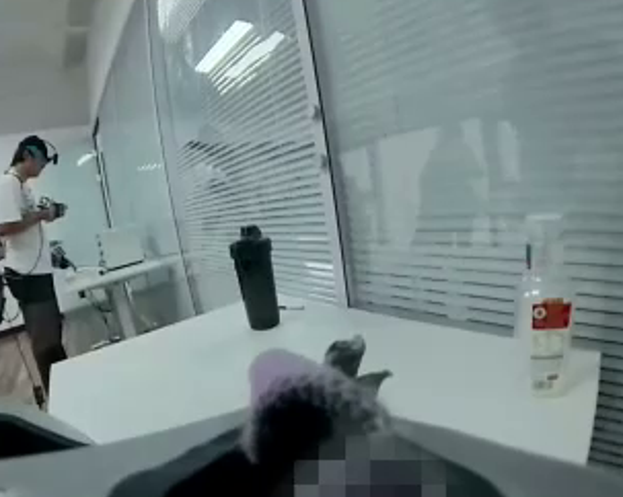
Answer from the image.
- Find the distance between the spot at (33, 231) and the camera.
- 54.6 in
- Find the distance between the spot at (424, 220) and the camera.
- 20.7 in
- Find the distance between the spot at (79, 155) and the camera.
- 121.9 in
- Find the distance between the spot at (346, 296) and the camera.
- 26.6 in
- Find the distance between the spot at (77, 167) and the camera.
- 121.3 in
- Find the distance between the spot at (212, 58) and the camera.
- 36.0 in
